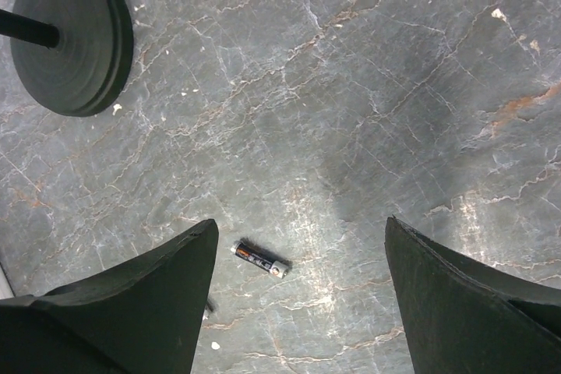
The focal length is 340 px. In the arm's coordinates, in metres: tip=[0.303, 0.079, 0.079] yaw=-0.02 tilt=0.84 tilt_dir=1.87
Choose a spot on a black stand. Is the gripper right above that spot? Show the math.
Black stand: pixel (72, 34)
Spot straight below the gripper: (337, 204)
Error right in the picture ≈ -0.198 m
Error up in the picture ≈ 0.123 m
Picture right, in the arm's axes = (cos(yaw), sin(yaw)) = (cos(-0.02), sin(-0.02)) = (1.000, -0.020)
Picture up, in the arm's axes = (-sin(yaw), cos(yaw)) = (0.020, 1.000)
Move = error right * picture right + error up * picture up = -0.198 * (1.000, -0.020) + 0.123 * (0.020, 1.000) = (-0.196, 0.127) m
New position = tip + move = (0.303, 0.079) + (-0.196, 0.127) = (0.107, 0.206) m
Distance to move = sqrt((-0.196)^2 + 0.127^2) = 0.234 m
Lined up (within 0.02 m)? 0.234 >= 0.02, so no
